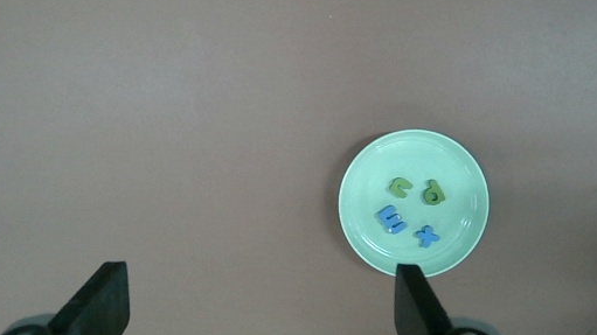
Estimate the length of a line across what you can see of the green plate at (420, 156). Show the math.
Real span ≈ 19.7 cm
Opposite edges: (339, 200), (487, 205)
Apparent span = sqrt((487 - 339)^2 + (205 - 200)^2) = 148 px
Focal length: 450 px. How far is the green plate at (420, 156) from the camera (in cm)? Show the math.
Depth = focal length * real span / apparent span = 450 * 19.7 / 148 = 59.9 cm
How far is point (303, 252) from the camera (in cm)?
63.0
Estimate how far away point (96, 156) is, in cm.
63.2
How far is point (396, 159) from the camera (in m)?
0.62
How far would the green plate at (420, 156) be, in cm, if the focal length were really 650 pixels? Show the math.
Depth = focal length * real span / apparent span = 650 * 19.7 / 148 = 86.5 cm
